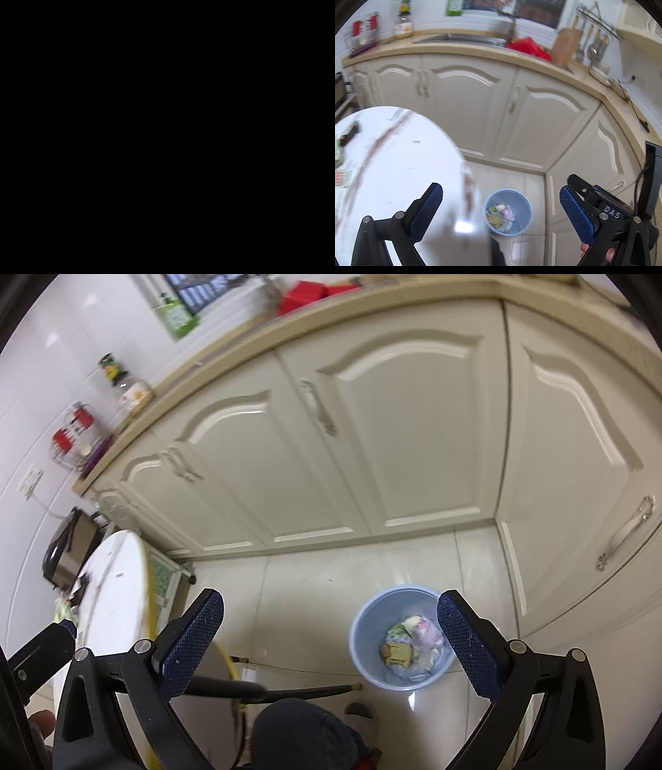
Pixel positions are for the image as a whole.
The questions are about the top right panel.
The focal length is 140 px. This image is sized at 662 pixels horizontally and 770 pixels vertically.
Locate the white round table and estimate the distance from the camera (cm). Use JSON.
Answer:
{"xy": [394, 159], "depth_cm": 19.9}

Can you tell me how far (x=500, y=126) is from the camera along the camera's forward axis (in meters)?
0.738

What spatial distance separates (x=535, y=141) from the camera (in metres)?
0.785

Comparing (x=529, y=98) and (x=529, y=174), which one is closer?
(x=529, y=98)

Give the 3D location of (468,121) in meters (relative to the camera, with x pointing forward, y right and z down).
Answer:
(0.740, -0.156, -0.060)

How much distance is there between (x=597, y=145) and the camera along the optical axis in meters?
0.538

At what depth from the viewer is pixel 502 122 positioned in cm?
72.0

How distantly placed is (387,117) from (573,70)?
820 millimetres

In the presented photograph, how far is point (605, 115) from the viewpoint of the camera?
508mm

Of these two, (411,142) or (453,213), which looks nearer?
(453,213)

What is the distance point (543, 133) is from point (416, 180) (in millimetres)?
662

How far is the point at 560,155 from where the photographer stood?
33.18 inches

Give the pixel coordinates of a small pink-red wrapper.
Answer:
(339, 177)

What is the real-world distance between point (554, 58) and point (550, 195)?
874mm

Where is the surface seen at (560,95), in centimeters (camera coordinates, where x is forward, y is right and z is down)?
(57.0, 27.2, -17.1)

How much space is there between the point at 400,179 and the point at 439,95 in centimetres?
54.0

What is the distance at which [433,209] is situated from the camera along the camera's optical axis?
8.4 centimetres

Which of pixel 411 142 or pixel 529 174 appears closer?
pixel 411 142

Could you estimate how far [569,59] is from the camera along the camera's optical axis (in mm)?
552
